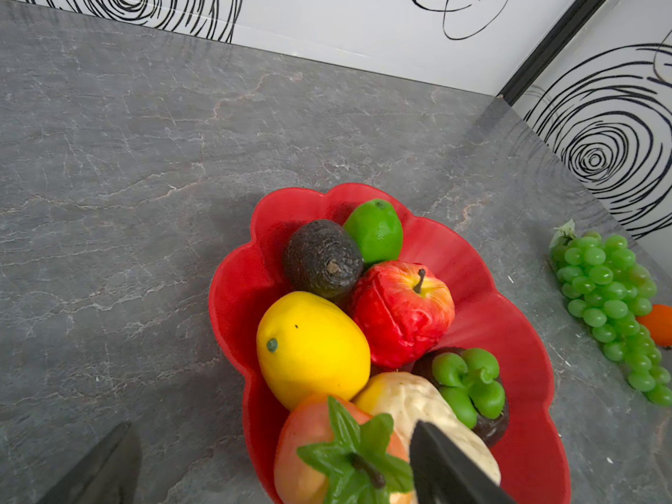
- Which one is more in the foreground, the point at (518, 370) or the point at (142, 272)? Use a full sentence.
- From the camera's viewpoint, the closer of the point at (518, 370) and the point at (142, 272) is the point at (142, 272).
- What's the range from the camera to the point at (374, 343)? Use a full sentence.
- In camera coordinates, the point at (374, 343) has a depth of 25.0 cm.
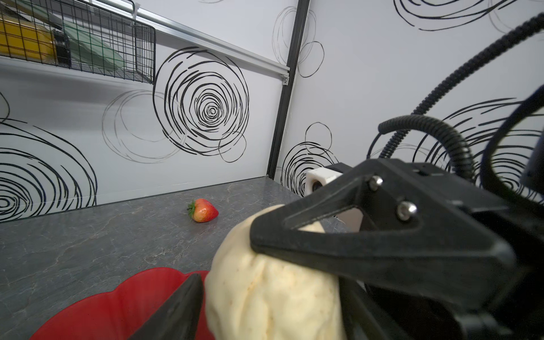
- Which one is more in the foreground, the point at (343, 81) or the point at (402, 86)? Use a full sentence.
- From the camera's viewpoint, the closer of the point at (343, 81) and the point at (402, 86) is the point at (402, 86).
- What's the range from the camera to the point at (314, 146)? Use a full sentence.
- In camera coordinates, the point at (314, 146) has a depth of 74.4 cm.
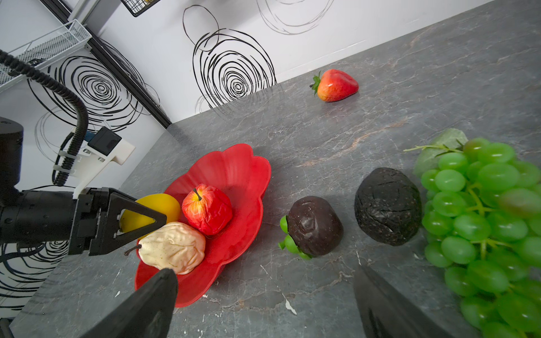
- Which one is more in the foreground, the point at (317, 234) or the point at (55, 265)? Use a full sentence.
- From the camera's viewpoint, the closer of the point at (317, 234) and the point at (55, 265) is the point at (317, 234).
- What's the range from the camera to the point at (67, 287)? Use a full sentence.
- In camera coordinates, the point at (67, 287) has a depth of 41.8 cm.
